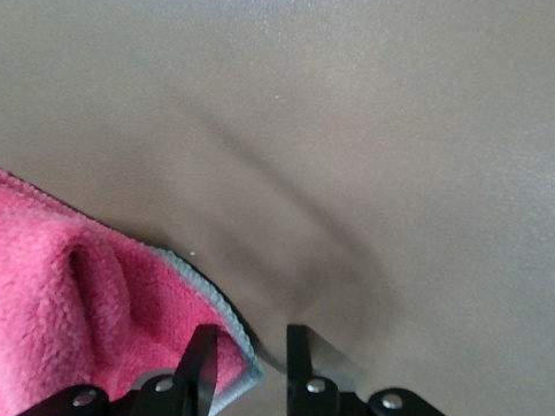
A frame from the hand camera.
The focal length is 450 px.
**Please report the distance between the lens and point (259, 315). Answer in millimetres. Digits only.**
152

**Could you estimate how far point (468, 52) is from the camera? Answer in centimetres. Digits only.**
12.1

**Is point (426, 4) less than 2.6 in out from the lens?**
no

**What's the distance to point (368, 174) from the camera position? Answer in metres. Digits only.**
0.134

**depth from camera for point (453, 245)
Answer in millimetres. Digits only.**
135

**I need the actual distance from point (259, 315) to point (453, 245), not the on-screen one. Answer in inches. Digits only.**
2.6

